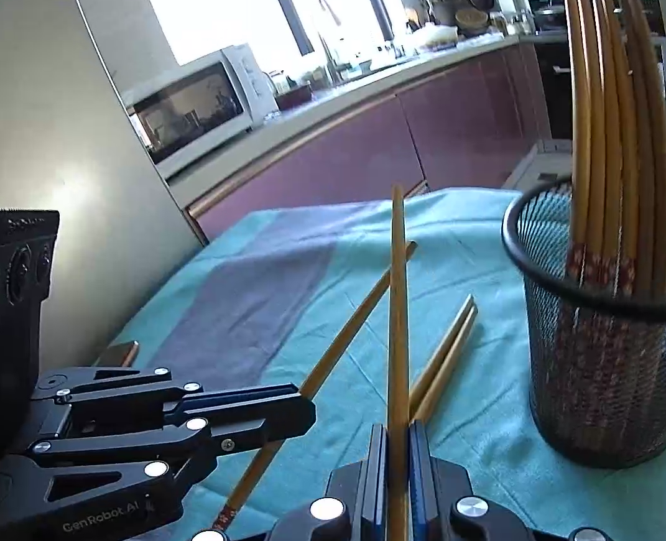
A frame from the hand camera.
Q1. The spot at (x=206, y=385) is less than 22 in from camera, true?
A1. Yes

Q2. Need the camera-distance difference: the spot at (x=386, y=74) minus the spot at (x=658, y=494). (in inches)
A2. 37.7 in

Q3. Is the spot at (x=354, y=530) less than 2 in away from where the picture was taken?
A3. No

Q4. From where this photo was taken, how far away is the spot at (x=499, y=167)? (in inches)
A4. 66.3 in

Q5. Could you estimate how far the spot at (x=334, y=183) is from the camera? (in inches)
A5. 36.5 in

Q6. Please tell me the depth of the spot at (x=437, y=32) as seen from the camera. (in inches)
A6. 66.2 in

